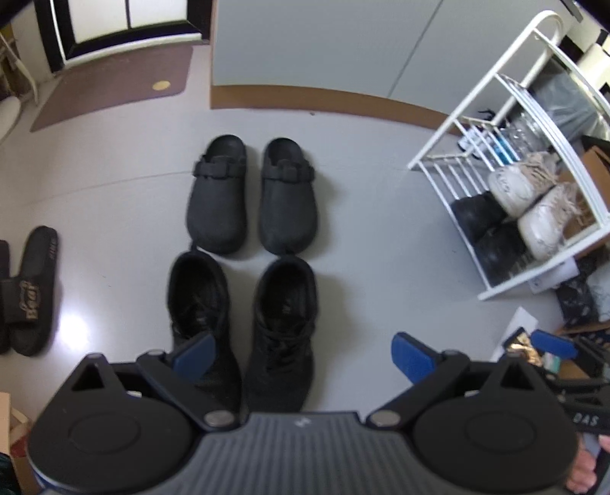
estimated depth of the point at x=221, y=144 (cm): 57.1
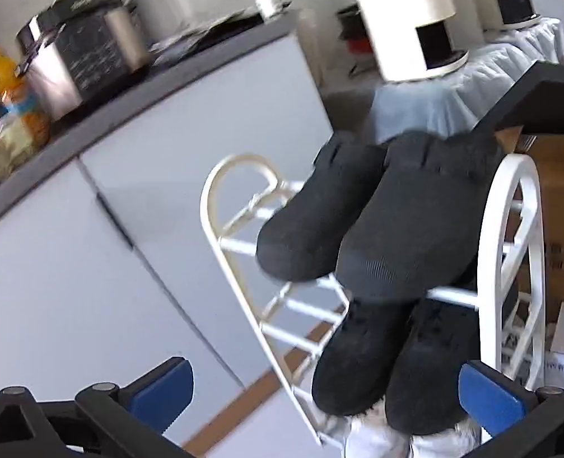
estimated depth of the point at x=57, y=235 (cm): 64.6
